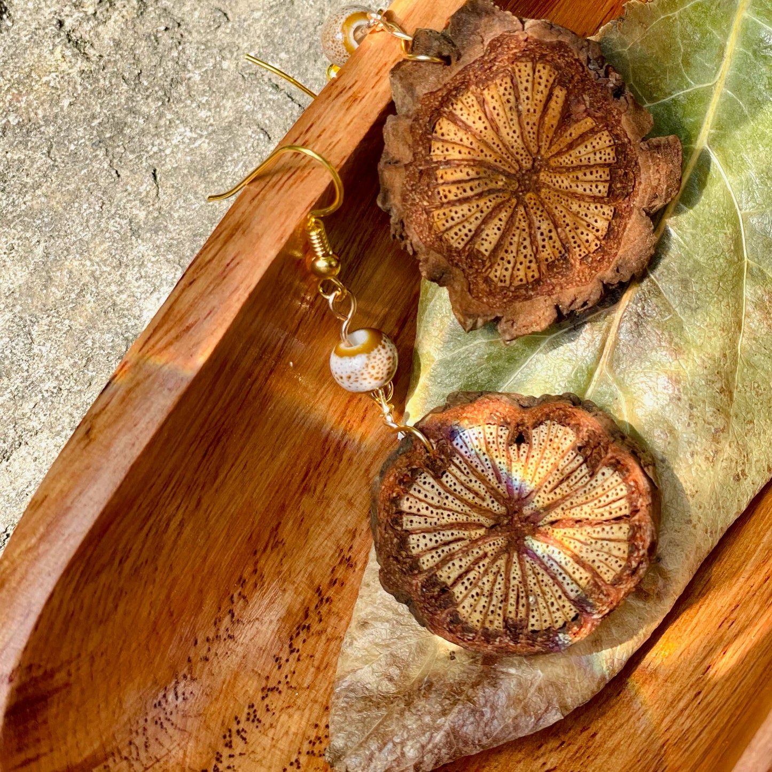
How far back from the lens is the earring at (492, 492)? 0.156 meters
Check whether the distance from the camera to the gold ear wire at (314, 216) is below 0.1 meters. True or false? false
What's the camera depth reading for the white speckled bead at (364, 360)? 0.159 meters
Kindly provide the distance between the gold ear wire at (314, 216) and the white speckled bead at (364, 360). 0.020 meters
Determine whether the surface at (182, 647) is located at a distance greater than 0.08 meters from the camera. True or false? true
